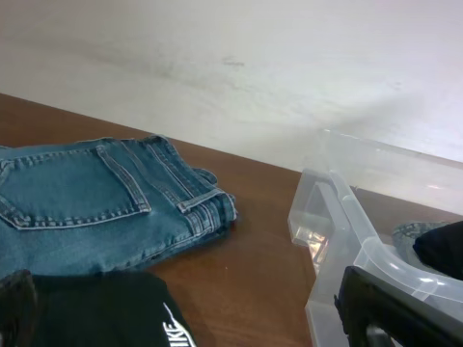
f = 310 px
(1) Panning which way, right or left, would be sensible if you want the black garment at (105, 309) centred in the shot?
Solution: Left.
(2) Panning which way, left or right, would be a mistake if you want the container at (370, 173) centred in the shot?
Solution: Left.
